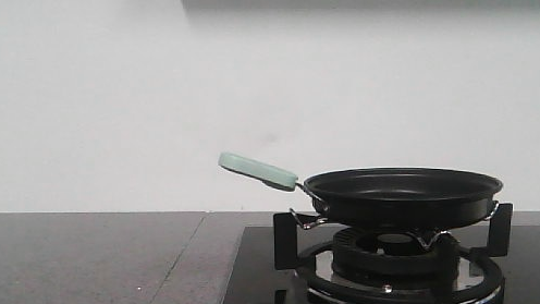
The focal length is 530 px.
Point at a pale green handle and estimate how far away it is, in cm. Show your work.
Position in the image: (272, 175)
Opposite edges: (219, 158), (295, 184)
Apparent span = sqrt((295 - 219)^2 + (184 - 158)^2) = 80 px
Physical span ≈ 6.0 cm
Depth = focal length * physical span / apparent span = 530 * 6.0 / 80 = 39.8 cm
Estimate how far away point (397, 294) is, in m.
0.41
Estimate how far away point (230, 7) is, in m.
0.67
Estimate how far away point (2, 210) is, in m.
0.75
